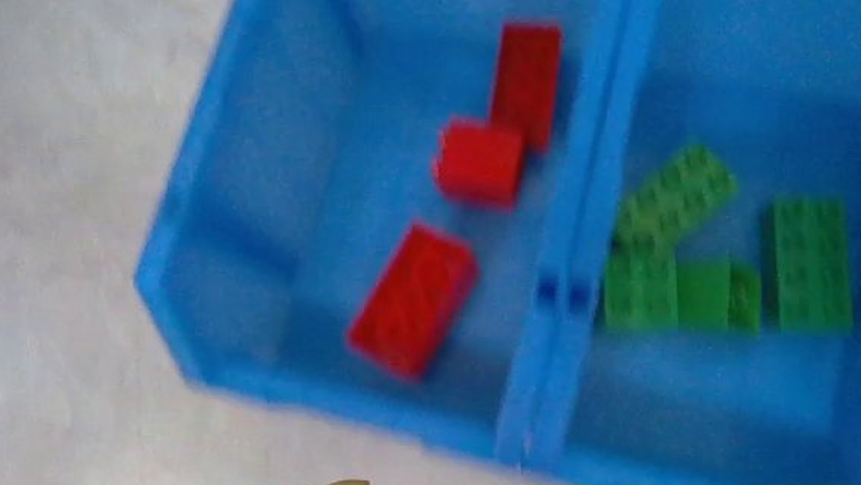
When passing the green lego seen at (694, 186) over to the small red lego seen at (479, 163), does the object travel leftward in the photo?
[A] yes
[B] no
A
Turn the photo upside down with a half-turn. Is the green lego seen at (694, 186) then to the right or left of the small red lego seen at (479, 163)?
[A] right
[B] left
B
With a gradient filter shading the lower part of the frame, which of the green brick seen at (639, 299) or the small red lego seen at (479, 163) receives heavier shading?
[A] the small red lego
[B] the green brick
B
